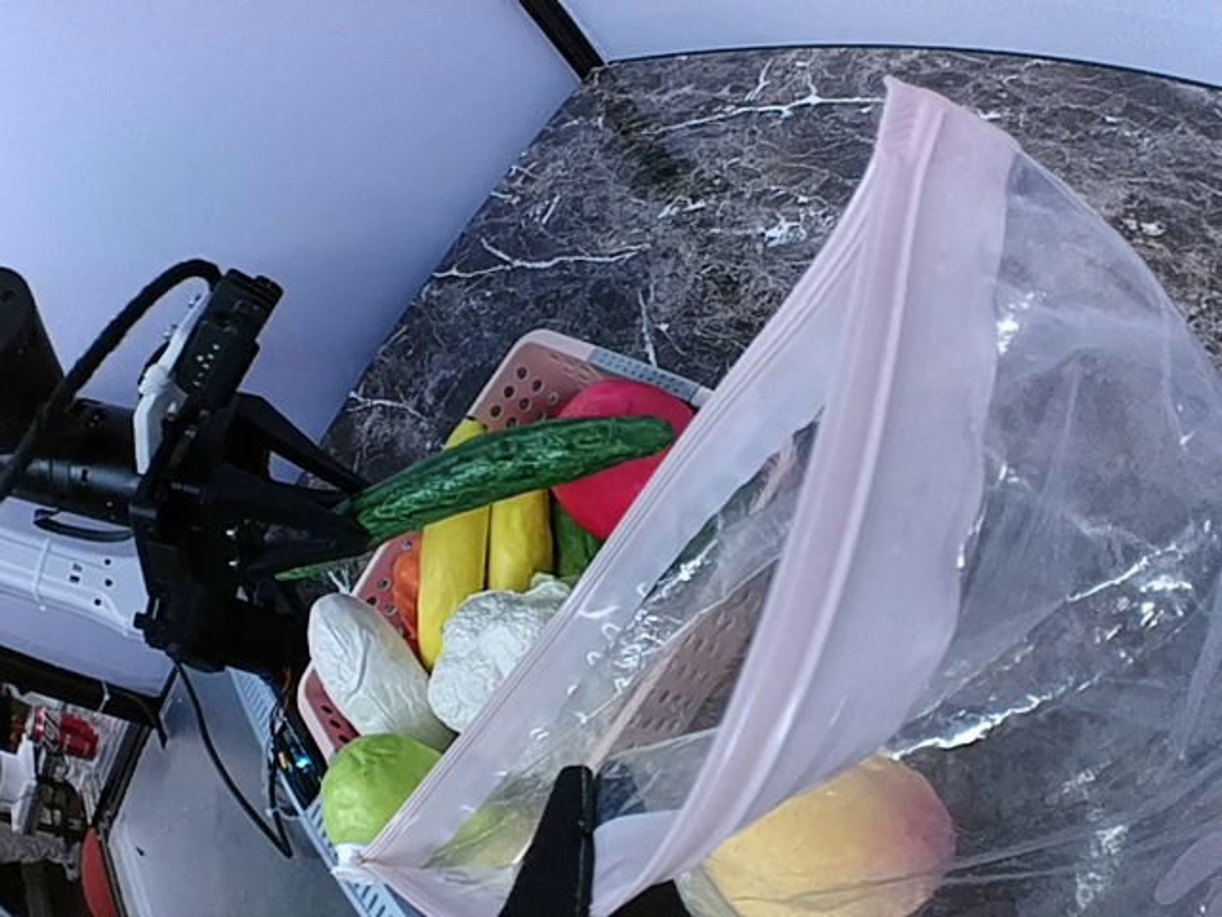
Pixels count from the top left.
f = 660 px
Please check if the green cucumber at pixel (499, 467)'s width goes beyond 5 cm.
No

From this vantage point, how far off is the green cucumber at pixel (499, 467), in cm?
26.0 cm

